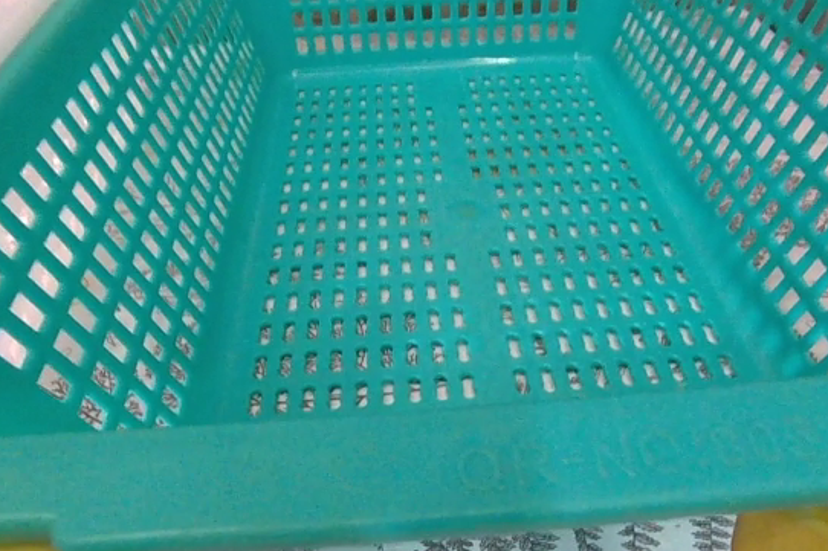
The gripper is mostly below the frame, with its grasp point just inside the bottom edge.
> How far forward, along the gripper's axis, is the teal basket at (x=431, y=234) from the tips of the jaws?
About 0.175 metres
